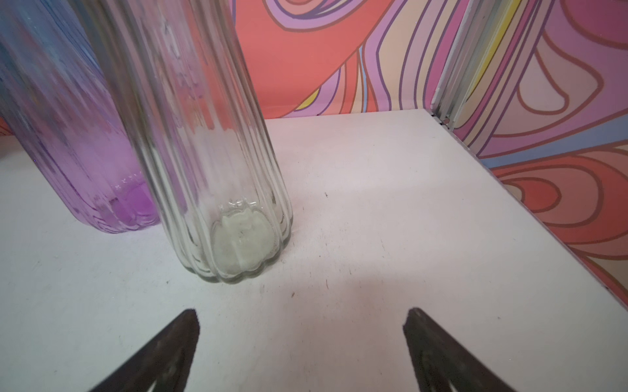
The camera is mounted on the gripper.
Q1. What is the distance between the camera and the point at (395, 179)? Use centimetres. Digits only.
A1. 26.7

Q2. How long would a straight line from the point at (395, 179) to the point at (484, 291) be? Use centimetres. Digits only.
A2. 13.3

Q3. Depth reading at the point at (484, 291)? Use centimetres. Digits only.
A3. 17.5

Q4. Camera-to-point at (51, 372) range? Use centimetres. Digits only.
A4. 14.7

Q5. Check whether the distance from the camera to the point at (168, 334) is below 4 centimeters.
A5. nope

Q6. Estimate the distance from the camera to the point at (84, 238). Use centimetres. Digits only.
A6. 22.1

